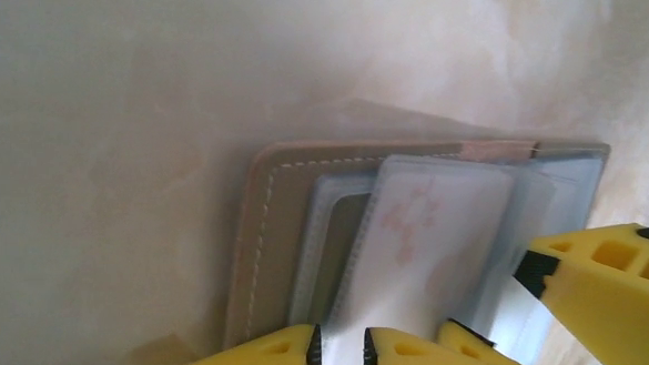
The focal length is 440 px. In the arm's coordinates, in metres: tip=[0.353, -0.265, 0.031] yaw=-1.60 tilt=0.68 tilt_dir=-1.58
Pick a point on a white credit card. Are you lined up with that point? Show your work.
White credit card: pixel (436, 229)
Spot straight below the gripper: (318, 324)
Error right in the picture ~ 0.038 m
Error up in the picture ~ 0.011 m
Picture right, in the arm's axes = (cos(yaw), sin(yaw)) = (cos(-1.60), sin(-1.60)) = (-0.029, -1.000)
Picture up, in the arm's axes = (-sin(yaw), cos(yaw)) = (1.000, -0.029)
Move = error right * picture right + error up * picture up = 0.038 * (-0.029, -1.000) + 0.011 * (1.000, -0.029) = (0.010, -0.038) m
Goal = tip + move = (0.353, -0.265) + (0.010, -0.038) = (0.363, -0.303) m
Distance to move = sqrt(0.010**2 + (-0.038)**2) = 0.039 m
Lined up (within 0.02 m)? 0.039 >= 0.02, so no
